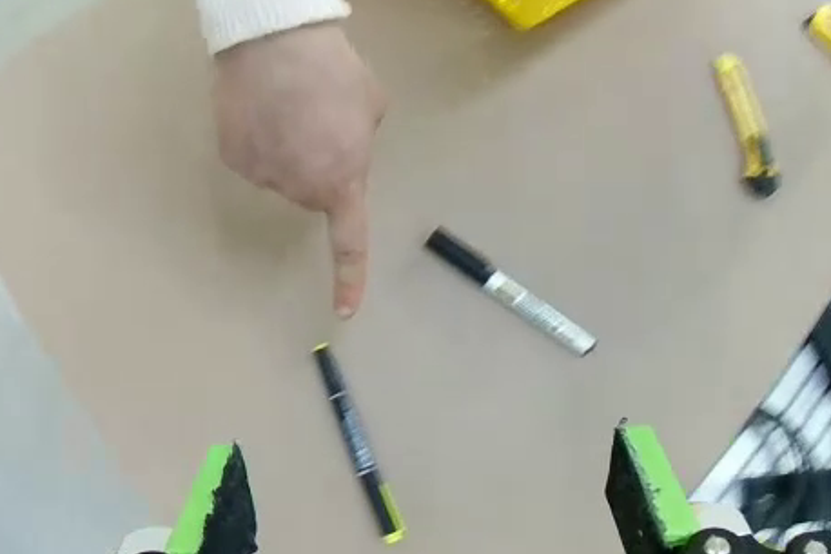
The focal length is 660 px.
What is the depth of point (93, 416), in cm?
38.8
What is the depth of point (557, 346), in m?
0.448
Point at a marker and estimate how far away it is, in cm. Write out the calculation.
Position in the image: (456, 251)
Opposite edges: (430, 235), (588, 350)
Size in pixels = √((588 − 430)² + (350 − 235)²) = 195 px
Physical size ≈ 13.7 cm
Depth = focal length × physical size ÷ size in pixels = 660 × 13.7 ÷ 195 = 46.4 cm
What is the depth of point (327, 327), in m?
0.429
